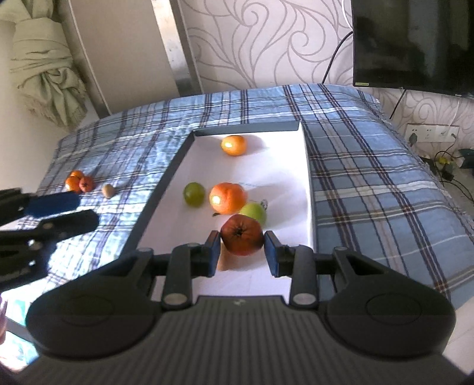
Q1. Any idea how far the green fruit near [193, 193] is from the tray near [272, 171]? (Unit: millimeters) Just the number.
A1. 106

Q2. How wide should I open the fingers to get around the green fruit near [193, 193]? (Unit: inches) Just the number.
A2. 1.1

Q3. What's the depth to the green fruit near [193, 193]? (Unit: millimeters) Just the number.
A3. 257

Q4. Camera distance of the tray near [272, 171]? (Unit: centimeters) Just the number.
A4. 28.8

